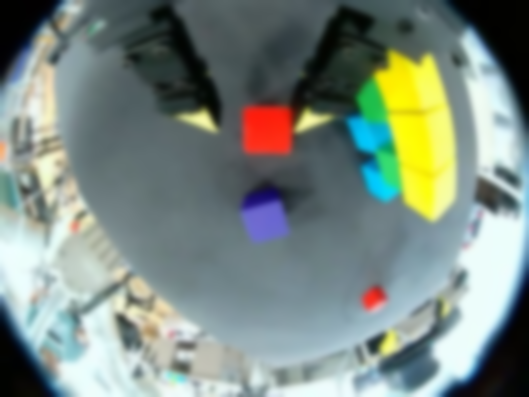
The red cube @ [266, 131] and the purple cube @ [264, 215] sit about 5.8 centimeters from each other.
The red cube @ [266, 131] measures 3.1 centimeters across.
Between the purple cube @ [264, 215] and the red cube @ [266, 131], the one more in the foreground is the red cube.
